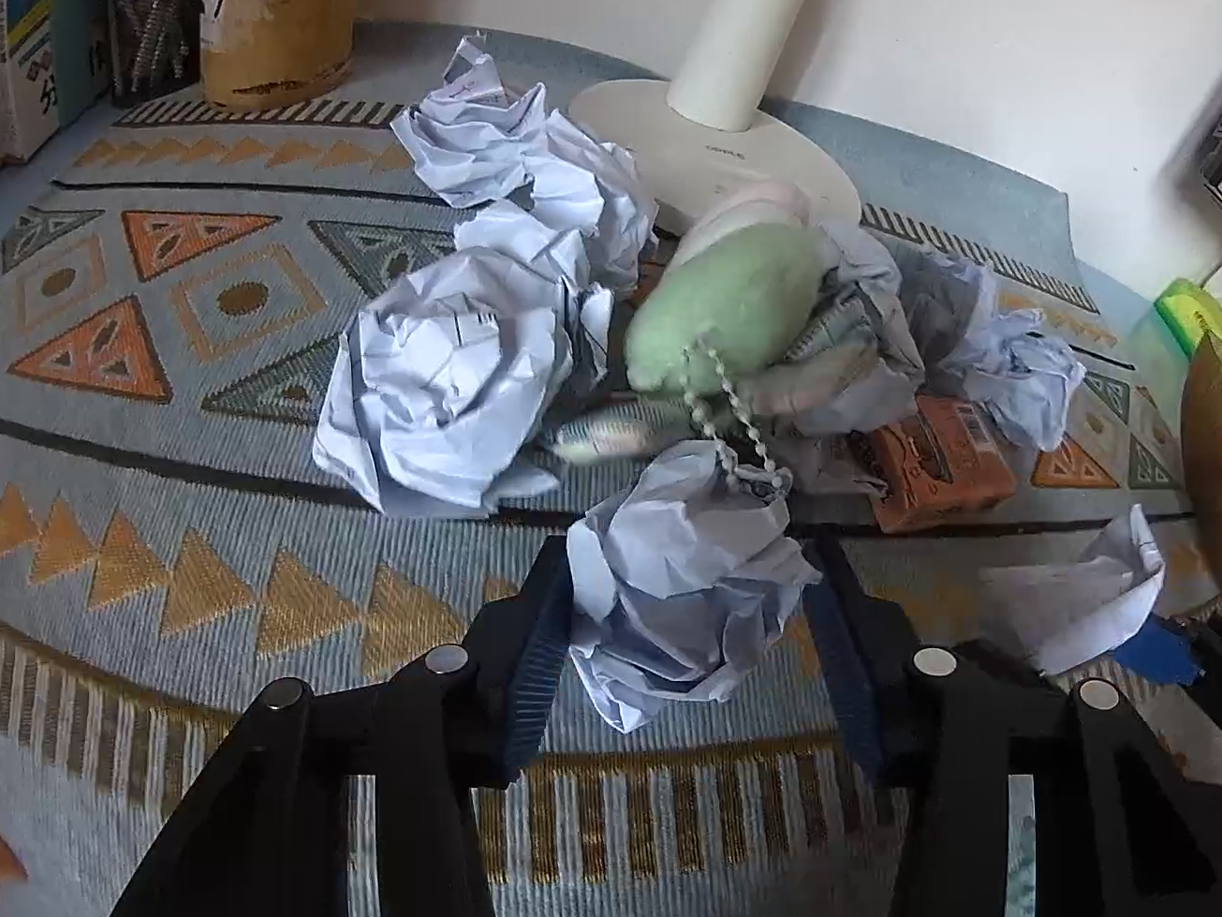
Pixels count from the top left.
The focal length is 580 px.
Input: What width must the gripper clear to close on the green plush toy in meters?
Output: 0.029 m
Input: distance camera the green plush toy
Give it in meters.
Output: 0.116 m
